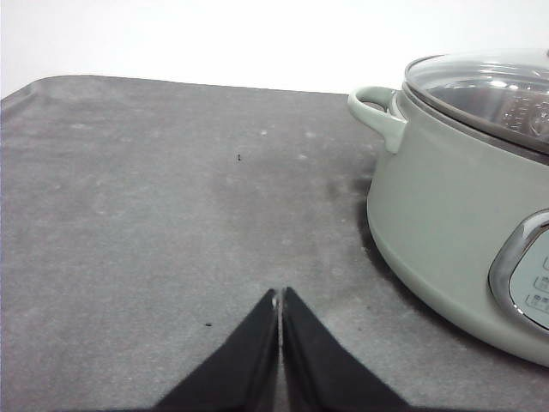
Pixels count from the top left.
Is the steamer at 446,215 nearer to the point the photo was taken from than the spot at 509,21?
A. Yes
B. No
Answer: A
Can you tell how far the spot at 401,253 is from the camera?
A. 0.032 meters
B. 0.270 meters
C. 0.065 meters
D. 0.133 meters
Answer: B
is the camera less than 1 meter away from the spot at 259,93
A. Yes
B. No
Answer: A
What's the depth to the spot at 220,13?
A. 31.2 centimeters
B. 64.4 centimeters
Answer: B
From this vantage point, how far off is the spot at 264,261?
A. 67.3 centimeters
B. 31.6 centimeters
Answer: B
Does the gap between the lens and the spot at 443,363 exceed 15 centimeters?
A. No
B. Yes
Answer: B
